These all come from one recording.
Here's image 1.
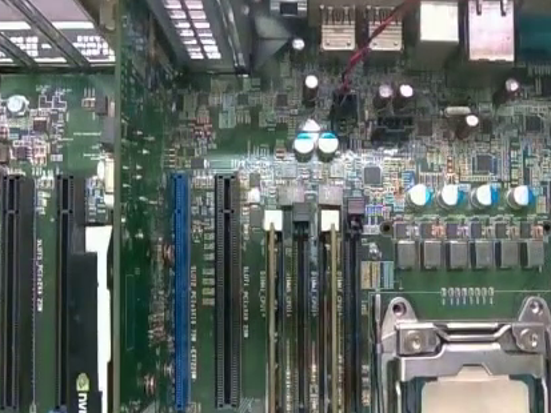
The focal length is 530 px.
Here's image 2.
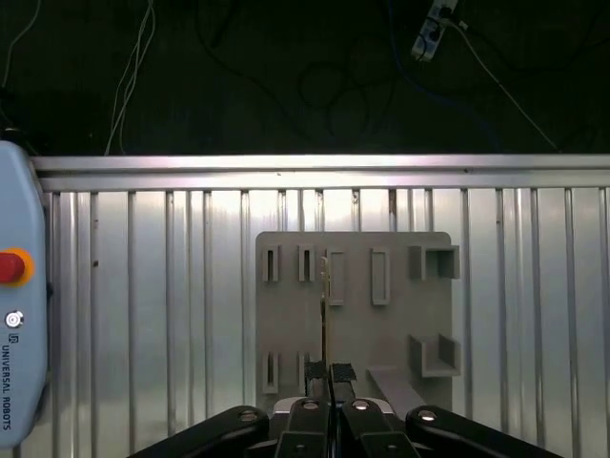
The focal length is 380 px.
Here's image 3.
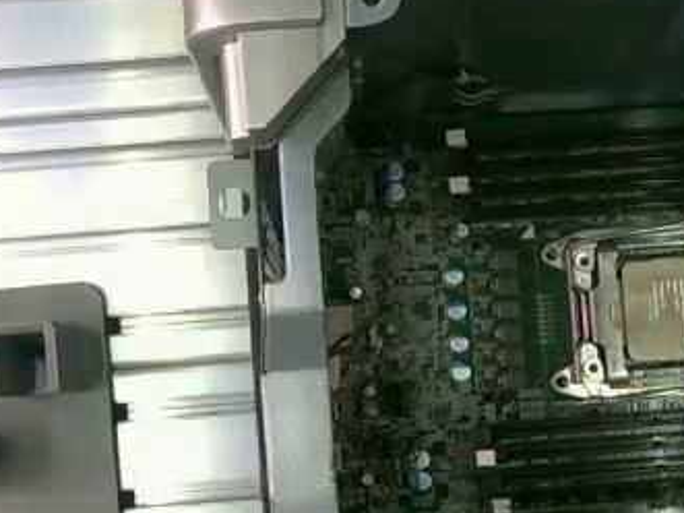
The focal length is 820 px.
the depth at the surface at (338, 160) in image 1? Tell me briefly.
About 215mm from the camera.

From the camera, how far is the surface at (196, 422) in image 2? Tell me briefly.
Approximately 394mm.

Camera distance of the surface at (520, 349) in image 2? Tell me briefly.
Roughly 409mm.

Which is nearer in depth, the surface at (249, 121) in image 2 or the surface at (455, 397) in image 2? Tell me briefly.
Looks like the surface at (455, 397) in image 2.

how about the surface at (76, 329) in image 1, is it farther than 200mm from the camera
No.

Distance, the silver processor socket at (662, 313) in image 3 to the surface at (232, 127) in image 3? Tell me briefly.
roughly 219mm

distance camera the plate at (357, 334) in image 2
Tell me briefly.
Around 395mm.

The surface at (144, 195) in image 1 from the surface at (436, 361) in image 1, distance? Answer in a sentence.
I'd say 124mm.

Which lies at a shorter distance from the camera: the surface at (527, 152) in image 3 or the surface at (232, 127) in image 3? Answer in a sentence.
That's the surface at (232, 127) in image 3.

